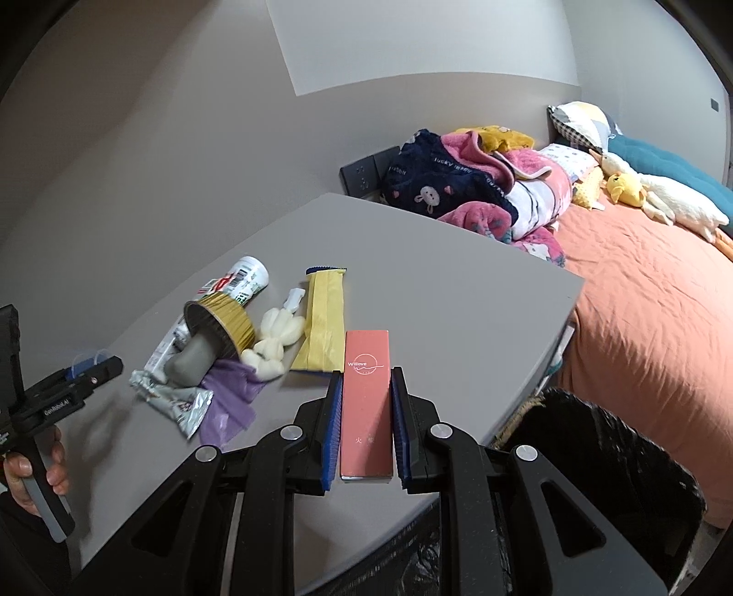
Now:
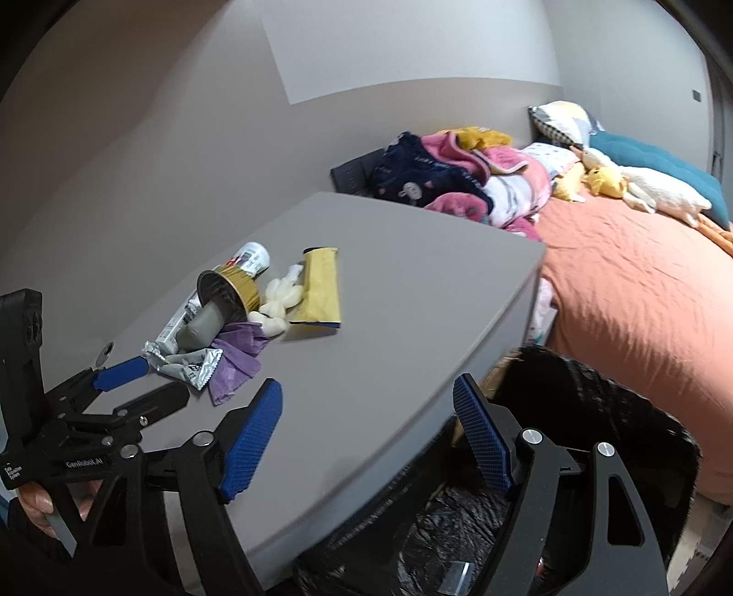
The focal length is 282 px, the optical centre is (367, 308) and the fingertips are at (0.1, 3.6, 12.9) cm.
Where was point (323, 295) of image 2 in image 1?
[328, 337]
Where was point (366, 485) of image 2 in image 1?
[372, 550]
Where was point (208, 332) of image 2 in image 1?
[197, 370]
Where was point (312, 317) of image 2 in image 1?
[314, 365]
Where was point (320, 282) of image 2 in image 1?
[324, 319]
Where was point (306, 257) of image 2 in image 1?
[309, 280]
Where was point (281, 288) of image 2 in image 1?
[279, 323]
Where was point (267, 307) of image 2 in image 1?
[263, 345]
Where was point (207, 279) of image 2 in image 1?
[194, 310]
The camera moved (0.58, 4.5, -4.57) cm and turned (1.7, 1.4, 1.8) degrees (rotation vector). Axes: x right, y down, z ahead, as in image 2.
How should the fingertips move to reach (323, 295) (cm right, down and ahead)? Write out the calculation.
Same point in image 1: (328, 337)
Lens distortion: small
Corrected for the turn = (328, 337) rotated by (-1.7, -1.4, -1.8) degrees = (322, 347)
Shift in y = 347 − 295 = 52 px
Pixels from centre = 347 − 308 = 39 px
Depth = (focal length × move down − pixels from centre × move ahead) / shift = (282 × 4.5 − 39 × (-4.57)) / 52 = (1269 − (-178.23)) / 52 = 1447.23 / 52 = 27.8 cm
Right of the camera = (x − centre x) × depth / focal length = (323 − 367) × 27.8 / 282 = -4.3 cm
Down from the camera = (y − centre y) × depth / focal length = (295 − 308) × 27.8 / 282 = -1.3 cm
Offset = (right, down, depth) − fingertips = (-4.3, -1.3, 27.8) − (0.1, 3.6, 12.9) = (-4.4, -4.9, 14.9) cm
Between the fingers? no
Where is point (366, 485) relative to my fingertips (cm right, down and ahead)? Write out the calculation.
Same point in image 1: (372, 550)
Lens distortion: too large to triangulate
Depth ≈ 19.3 cm
Right of the camera ≈ -0.1 cm
Down from the camera ≈ 14.2 cm
Offset = (right, down, depth) − fingertips = (-0.1, 14.2, 19.3) − (0.1, 3.6, 12.9) = (-0.2, 10.6, 6.4) cm
Between the fingers? no
